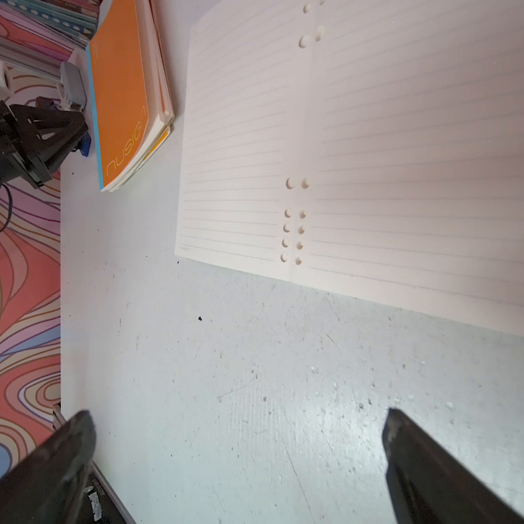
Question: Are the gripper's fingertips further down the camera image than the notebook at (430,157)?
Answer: Yes

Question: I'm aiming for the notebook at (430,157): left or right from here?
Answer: Right

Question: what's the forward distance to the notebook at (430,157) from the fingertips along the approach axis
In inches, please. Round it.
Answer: 4 in

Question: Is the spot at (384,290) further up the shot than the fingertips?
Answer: Yes

